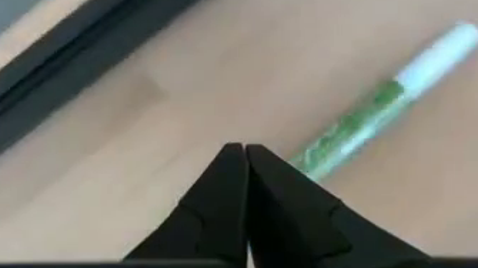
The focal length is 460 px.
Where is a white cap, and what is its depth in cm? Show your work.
Pixel: (438, 62)
Opposite edges: (403, 88), (477, 28)
Size in the image = √((477 − 403)² + (88 − 28)²) = 95 px
True size ≈ 3.0 cm
Depth = focal length × true size / size in the image = 460 × 3.0 / 95 = 14.5 cm
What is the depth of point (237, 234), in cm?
6.5
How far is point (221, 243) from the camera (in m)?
0.062
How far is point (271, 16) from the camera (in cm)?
14.9
